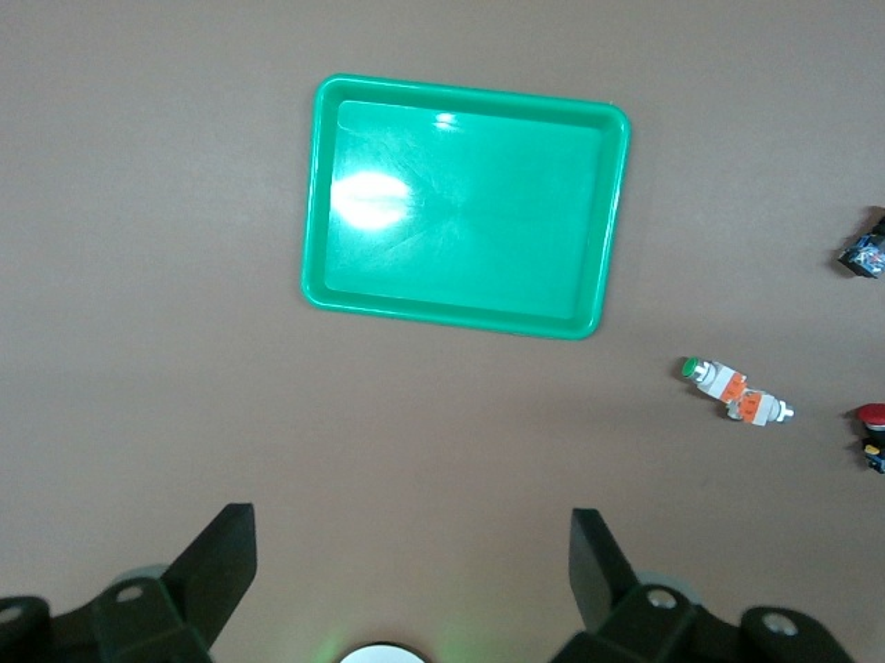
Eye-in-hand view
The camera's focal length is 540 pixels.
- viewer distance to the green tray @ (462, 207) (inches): 23.8
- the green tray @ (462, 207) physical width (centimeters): 33.4
